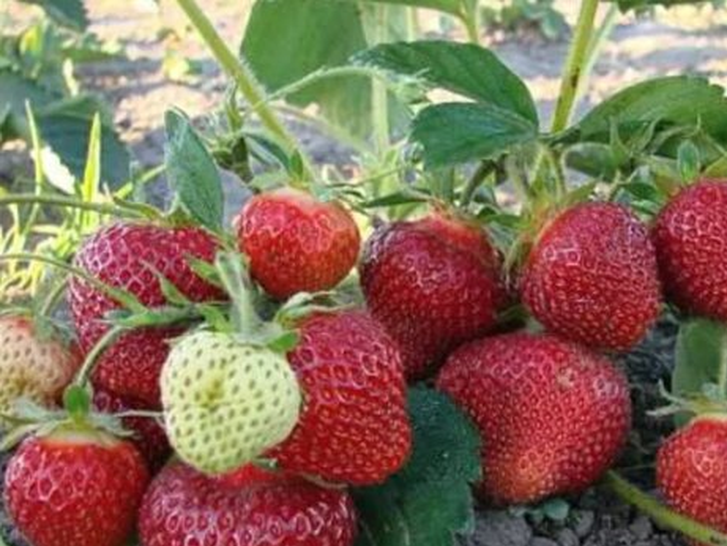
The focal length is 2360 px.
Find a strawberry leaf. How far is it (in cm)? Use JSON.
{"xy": [456, 73], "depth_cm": 59.4}
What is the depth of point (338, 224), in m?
0.56
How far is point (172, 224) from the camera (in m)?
0.55
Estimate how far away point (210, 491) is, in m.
0.53
